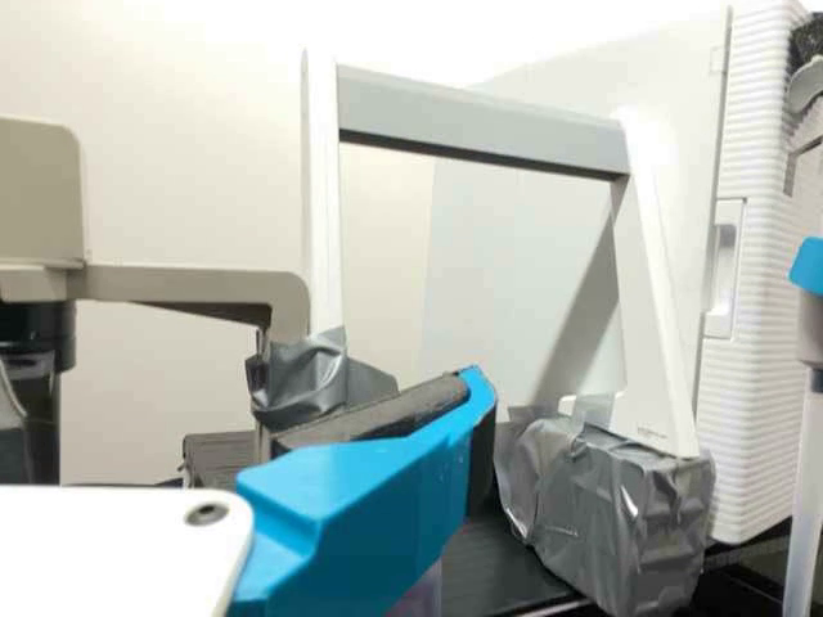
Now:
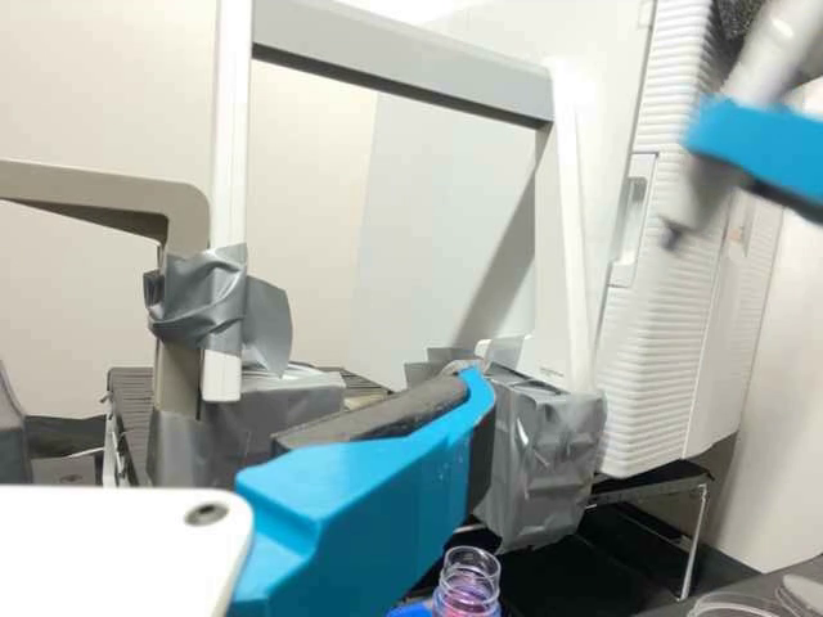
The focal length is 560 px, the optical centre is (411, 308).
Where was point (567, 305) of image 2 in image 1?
[663, 361]
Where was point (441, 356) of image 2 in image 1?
[523, 415]
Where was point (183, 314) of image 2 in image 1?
[288, 401]
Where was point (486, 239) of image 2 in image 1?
[562, 292]
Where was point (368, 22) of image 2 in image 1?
[444, 97]
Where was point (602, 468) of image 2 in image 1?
[713, 534]
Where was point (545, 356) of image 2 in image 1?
[644, 418]
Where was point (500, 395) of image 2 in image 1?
[600, 461]
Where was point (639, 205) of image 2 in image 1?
[730, 252]
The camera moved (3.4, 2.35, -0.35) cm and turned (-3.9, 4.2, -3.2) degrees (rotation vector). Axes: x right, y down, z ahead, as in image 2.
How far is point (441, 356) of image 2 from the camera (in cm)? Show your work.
Same point in image 1: (523, 415)
Lens distortion: small
Corrected for the turn = (523, 415) rotated by (3.9, -4.2, 3.2) degrees = (475, 380)
Parallax in x = 475 - 441 = 34 px
Pixels from centre = 475 - 411 = 64 px
Depth = (focal length * move right - pixels from centre * move ahead) / parallax = (560 * 3.4 - 64 * (-0.35)) / 34 = (1904 - (-22.4)) / 34 = 1926.4 / 34 = 56.7 cm
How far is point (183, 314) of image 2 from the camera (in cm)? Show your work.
Same point in image 1: (288, 401)
Lens distortion: small
Corrected for the turn = (288, 401) rotated by (3.9, -4.2, 3.2) degrees = (241, 355)
Parallax in x = 241 - 183 = 58 px
Pixels from centre = 241 - 411 = -170 px
Depth = (focal length * move right - pixels from centre * move ahead) / parallax = (560 * 3.4 - (-170) * (-0.35)) / 58 = (1904 - 59.5) / 58 = 1844.5 / 58 = 31.8 cm
